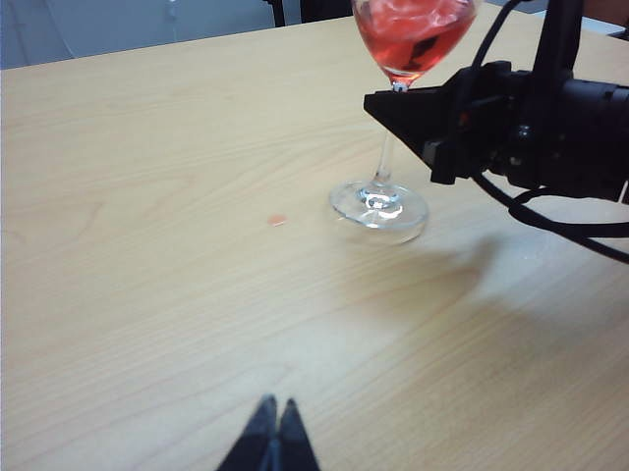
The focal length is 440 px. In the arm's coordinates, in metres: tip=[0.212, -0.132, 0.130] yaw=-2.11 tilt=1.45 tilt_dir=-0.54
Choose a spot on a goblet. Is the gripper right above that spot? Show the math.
Goblet: at (408, 29)
Where the gripper would land: below the image
Gap right in the image ≈ 0.054 m
Gap up in the image ≈ 0.210 m
Image right, in the arm's axes = (cos(yaw), sin(yaw)) = (cos(-2.11), sin(-2.11)) = (-0.513, -0.858)
Image up, in the arm's axes = (-sin(yaw), cos(yaw)) = (0.858, -0.513)
Move = gap right × image right + gap up × image up = 0.054 × (-0.513, -0.858) + 0.210 × (0.858, -0.513) = (0.152, -0.154) m
Target = tip + move = (0.212, -0.132) + (0.152, -0.154) = (0.364, -0.286) m
Distance to move = √(0.152² + (-0.154)²) = 0.216 m
Lined up (within 0.02 m)? 0.216 ≥ 0.02, so no
